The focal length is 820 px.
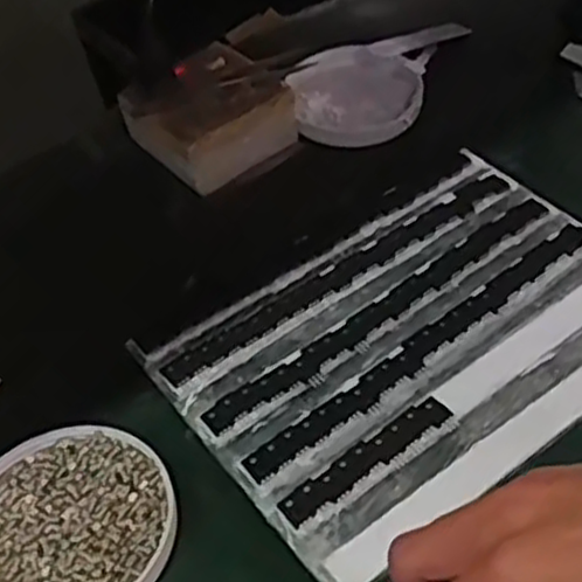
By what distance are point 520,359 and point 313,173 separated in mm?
226

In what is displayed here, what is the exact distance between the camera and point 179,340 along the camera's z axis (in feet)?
1.465

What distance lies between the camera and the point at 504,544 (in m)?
0.269

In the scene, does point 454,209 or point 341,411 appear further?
point 454,209

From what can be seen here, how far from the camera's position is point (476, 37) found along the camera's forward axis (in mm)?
642

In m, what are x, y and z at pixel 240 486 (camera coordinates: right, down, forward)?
(-0.023, 0.091, 0.387)

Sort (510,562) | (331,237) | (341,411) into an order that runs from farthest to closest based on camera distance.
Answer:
(331,237)
(341,411)
(510,562)

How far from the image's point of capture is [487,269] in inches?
17.62

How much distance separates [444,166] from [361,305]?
0.440 ft

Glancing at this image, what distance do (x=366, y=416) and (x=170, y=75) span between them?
29.1 centimetres

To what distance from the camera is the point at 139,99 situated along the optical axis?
55.5 cm

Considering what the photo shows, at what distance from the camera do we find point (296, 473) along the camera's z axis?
0.382 metres

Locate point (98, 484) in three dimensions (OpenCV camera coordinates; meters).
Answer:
(-0.088, 0.089, 0.388)

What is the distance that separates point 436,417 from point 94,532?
164 mm

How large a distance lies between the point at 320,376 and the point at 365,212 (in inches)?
7.30

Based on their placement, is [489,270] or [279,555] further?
[489,270]

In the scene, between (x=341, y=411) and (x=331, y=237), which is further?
(x=331, y=237)

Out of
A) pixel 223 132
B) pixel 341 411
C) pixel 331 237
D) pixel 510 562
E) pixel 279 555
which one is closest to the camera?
pixel 510 562

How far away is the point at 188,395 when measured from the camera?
423 mm

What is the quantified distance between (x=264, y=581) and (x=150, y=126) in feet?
1.005

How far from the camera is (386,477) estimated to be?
0.377 meters

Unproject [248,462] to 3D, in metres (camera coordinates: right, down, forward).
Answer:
(-0.020, 0.081, 0.390)

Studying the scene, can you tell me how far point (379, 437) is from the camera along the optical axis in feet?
1.270
